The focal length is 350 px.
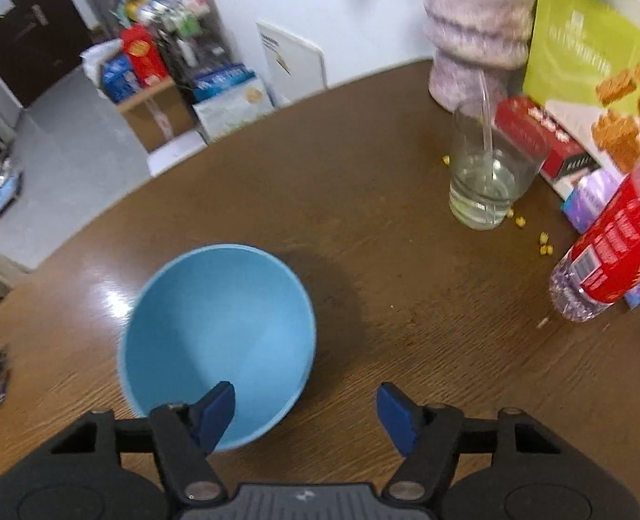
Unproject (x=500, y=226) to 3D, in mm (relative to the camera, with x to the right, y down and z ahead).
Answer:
(186, -40, 324)

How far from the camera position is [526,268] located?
296 millimetres

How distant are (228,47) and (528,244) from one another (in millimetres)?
1699

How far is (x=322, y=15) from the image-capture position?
0.704m

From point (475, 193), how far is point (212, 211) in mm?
275

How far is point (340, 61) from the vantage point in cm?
78.6

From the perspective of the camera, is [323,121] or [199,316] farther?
[323,121]

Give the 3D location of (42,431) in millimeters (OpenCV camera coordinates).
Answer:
(-319, 183, 262)

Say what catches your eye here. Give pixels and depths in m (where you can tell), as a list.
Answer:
- red-labelled plastic bottle [609,251]
- little water [488,181]
- round light-blue bowl [217,330]: 0.282 m
- brown wooden counter [399,325]: 0.284 m

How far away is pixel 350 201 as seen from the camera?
35.7 centimetres

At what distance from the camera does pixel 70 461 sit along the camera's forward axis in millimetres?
48

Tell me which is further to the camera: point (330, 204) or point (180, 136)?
point (180, 136)

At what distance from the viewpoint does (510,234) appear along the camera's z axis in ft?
1.041

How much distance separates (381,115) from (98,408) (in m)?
0.480

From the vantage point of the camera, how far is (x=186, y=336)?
0.274 m

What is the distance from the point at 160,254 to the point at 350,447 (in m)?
0.278

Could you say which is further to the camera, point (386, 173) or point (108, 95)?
point (108, 95)

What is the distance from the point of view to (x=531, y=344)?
25.9cm
